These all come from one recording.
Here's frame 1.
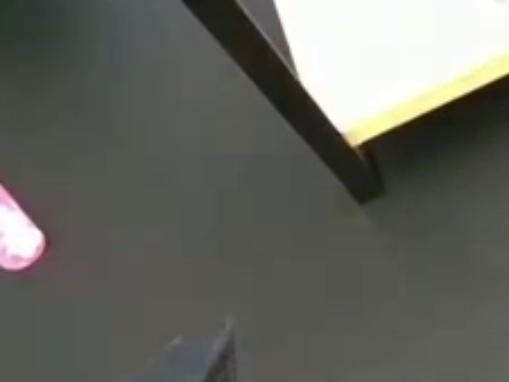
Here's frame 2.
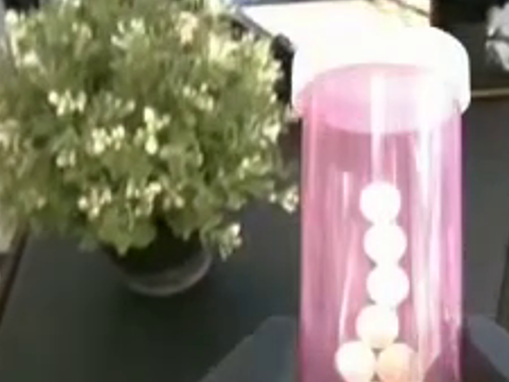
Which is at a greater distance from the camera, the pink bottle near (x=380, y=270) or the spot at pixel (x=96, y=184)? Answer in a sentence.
The farther one is the spot at pixel (x=96, y=184).
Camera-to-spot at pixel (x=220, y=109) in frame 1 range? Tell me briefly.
33 cm or so.
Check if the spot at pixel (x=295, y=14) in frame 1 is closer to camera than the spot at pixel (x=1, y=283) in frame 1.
Yes
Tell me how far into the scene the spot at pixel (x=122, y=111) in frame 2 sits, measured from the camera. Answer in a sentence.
Its depth is about 40 cm.
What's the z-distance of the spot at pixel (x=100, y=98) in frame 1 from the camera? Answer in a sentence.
The spot at pixel (x=100, y=98) in frame 1 sits about 37 cm away.
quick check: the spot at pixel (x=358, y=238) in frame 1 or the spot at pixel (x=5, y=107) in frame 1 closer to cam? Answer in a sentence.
It looks like the spot at pixel (x=358, y=238) in frame 1 is nearer.
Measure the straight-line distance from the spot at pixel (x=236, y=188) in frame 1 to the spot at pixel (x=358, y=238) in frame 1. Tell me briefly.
Roughly 6 cm in a straight line.
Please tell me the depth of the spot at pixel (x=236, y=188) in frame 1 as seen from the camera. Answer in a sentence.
I'd estimate 31 cm.
